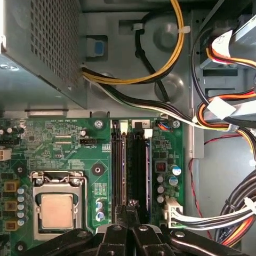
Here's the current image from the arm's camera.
estimated width of the CPU at pixel (56, 211):
3.0 centimetres.
the ram at pixel (123, 170) observed depth:
18.2 centimetres.
the CPU at pixel (56, 211) depth:
19.5 centimetres.
